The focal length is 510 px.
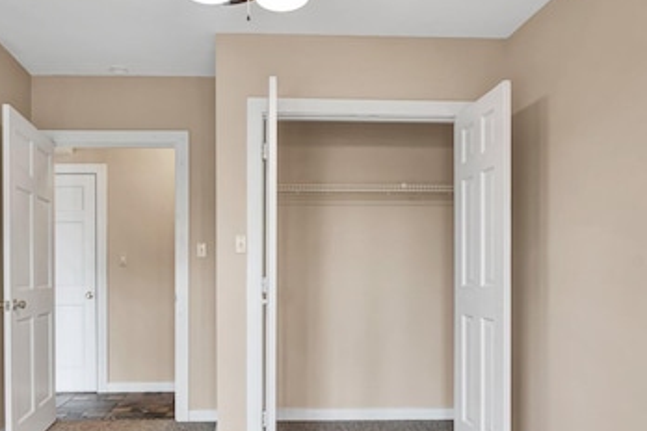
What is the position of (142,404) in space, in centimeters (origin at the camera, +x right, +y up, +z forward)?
(-151, -157, 395)

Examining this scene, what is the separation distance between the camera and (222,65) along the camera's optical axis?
3.11m

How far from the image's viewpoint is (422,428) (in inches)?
135

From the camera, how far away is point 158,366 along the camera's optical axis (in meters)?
4.37

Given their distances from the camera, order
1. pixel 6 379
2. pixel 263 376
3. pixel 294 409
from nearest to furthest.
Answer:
pixel 6 379
pixel 263 376
pixel 294 409

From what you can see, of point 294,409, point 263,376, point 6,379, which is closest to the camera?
point 6,379

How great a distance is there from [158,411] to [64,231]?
74.7 inches

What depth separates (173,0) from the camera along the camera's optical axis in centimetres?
275

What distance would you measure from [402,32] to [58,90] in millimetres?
2383

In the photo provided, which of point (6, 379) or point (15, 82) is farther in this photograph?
point (15, 82)

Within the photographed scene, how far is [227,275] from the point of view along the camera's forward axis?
9.71 feet

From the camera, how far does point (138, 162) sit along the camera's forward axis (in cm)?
456

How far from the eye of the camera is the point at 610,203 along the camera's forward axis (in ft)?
8.06

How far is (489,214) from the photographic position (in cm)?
286

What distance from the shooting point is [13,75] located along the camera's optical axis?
3.29 meters

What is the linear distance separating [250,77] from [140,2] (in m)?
0.71

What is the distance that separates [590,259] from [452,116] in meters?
1.18

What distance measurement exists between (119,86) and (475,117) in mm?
2420

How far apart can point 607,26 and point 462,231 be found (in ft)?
3.86

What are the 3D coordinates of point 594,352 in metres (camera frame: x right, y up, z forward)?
(1.22, -0.64, 2.46)

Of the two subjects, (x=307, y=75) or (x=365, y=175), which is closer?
(x=307, y=75)

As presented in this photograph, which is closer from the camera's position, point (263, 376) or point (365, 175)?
point (263, 376)

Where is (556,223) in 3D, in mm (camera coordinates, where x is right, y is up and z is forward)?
(1163, -63, 2794)
